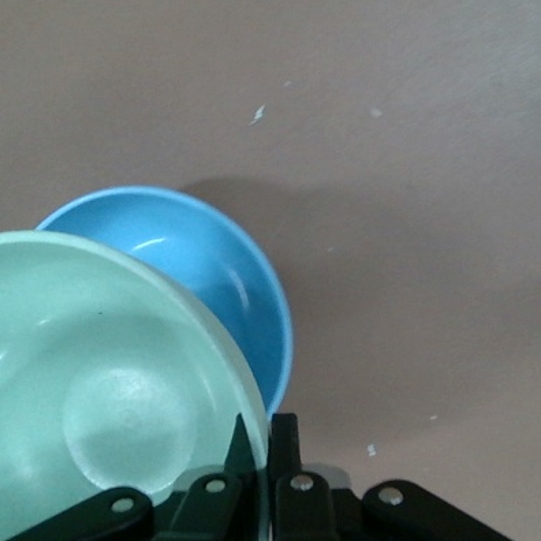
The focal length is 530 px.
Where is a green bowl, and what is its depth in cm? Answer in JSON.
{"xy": [29, 372], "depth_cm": 18.2}
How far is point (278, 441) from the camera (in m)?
0.139
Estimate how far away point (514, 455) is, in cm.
26.4
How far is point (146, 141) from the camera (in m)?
0.273
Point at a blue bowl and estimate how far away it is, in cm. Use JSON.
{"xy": [223, 268], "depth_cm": 25.9}
